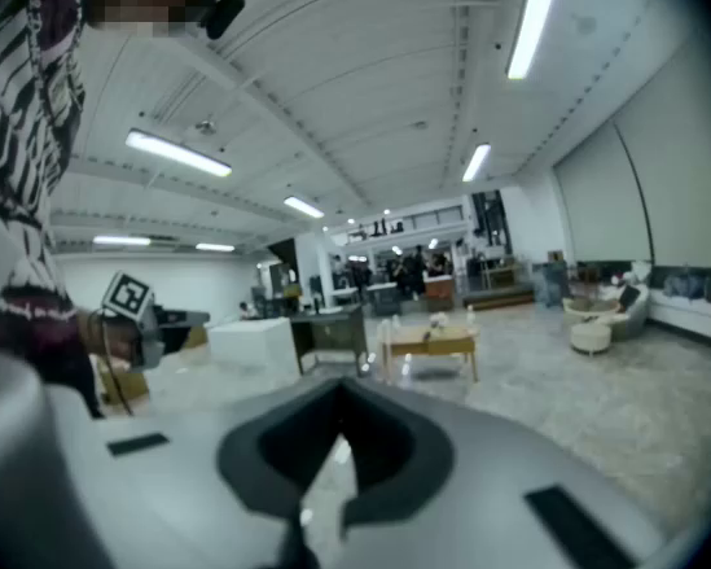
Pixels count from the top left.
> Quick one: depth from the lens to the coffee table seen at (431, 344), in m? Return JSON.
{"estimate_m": 1.599}
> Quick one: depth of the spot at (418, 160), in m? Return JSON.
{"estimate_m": 2.997}
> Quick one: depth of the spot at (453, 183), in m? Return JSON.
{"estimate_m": 4.050}
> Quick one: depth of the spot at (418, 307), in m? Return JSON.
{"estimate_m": 4.757}
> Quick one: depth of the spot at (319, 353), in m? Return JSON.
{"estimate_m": 2.447}
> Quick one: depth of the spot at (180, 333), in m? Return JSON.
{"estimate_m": 0.295}
